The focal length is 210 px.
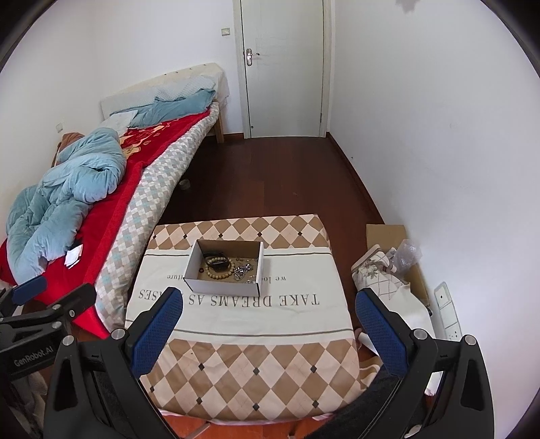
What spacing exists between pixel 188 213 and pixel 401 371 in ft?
4.84

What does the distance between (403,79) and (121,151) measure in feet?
5.25

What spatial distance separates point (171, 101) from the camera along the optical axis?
1.69 metres

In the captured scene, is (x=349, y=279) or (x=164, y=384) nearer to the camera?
(x=164, y=384)

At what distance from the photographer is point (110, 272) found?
1.692 ft

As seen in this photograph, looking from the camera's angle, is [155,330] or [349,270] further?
[349,270]

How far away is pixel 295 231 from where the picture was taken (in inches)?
25.05

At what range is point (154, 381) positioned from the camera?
1.078 feet

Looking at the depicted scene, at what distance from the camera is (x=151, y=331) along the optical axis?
0.236ft

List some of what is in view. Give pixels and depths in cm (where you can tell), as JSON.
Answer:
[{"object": "checked cloth", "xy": [256, 364], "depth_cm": 37.7}, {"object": "wooden bead bracelet", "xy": [219, 273]}]

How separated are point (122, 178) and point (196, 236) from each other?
0.61 m

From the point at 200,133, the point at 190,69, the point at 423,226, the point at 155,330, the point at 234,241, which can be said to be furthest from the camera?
the point at 190,69

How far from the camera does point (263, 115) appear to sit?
202.5 centimetres

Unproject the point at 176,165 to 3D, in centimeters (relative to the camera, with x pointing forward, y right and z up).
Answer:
(100.6, -49.4, 34.3)

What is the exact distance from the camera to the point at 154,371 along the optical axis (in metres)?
0.35

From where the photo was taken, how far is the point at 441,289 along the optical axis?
60.0cm

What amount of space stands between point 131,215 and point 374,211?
136.9 centimetres

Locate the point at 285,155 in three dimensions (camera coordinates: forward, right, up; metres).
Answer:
(1.902, 0.156, 0.704)
